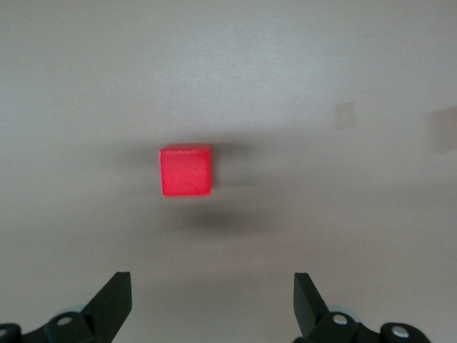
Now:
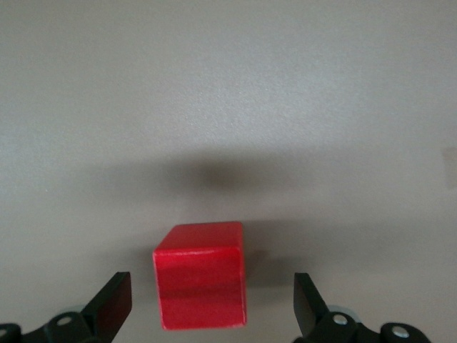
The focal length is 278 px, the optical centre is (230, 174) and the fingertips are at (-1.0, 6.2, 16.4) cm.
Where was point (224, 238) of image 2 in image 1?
[200, 147]
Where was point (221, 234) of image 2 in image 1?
[199, 146]
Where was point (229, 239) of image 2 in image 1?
[203, 147]
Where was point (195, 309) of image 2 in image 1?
[181, 183]
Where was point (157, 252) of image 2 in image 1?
[161, 151]
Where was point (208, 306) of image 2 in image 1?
[189, 182]
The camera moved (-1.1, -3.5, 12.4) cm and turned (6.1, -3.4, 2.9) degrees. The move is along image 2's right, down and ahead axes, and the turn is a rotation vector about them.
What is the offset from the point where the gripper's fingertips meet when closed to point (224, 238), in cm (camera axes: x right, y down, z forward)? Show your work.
Match in image 1: (200, 147)
Lens distortion: small
Corrected for the turn = (200, 147) rotated by (-6.1, 3.4, -2.9) degrees = (216, 178)
Disparity in y = 178 - 238 = -60 px
Pixels from centre = 178 - 174 = 4 px
Depth = (focal length * move down - pixels from centre * move ahead) / disparity = (278 * (-3.5) - 4 * 12.4) / (-60) = (-973 - 49.6) / (-60) = -1022.6 / (-60) = 17.0 cm
Right of the camera = (x - centre x) * depth / focal length = (224 - 230) * 17.0 / 278 = -0.4 cm
Down from the camera = (y - centre y) * depth / focal length = (238 - 174) * 17.0 / 278 = 3.9 cm
Offset = (right, down, depth) - fingertips = (-0.4, 3.9, 17.0) - (-1.0, 6.2, 16.4) = (0.6, -2.3, 0.6) cm
Between the fingers? no
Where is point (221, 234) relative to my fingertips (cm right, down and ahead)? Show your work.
Match in image 1: (199, 146)
Lens distortion: small
Corrected for the turn = (199, 146) rotated by (-6.1, 3.4, -2.9) degrees = (215, 177)
Disparity in y = 177 - 234 = -57 px
Pixels from centre = 177 - 174 = 3 px
Depth = (focal length * move down - pixels from centre * move ahead) / disparity = (278 * (-3.5) - 3 * 12.4) / (-57) = (-973 - 37.2) / (-57) = -1010.2 / (-57) = 17.7 cm
Right of the camera = (x - centre x) * depth / focal length = (221 - 230) * 17.7 / 278 = -0.6 cm
Down from the camera = (y - centre y) * depth / focal length = (234 - 174) * 17.7 / 278 = 3.8 cm
Offset = (right, down, depth) - fingertips = (-0.6, 3.8, 17.7) - (-1.0, 6.2, 16.4) = (0.4, -2.4, 1.3) cm
Between the fingers? no
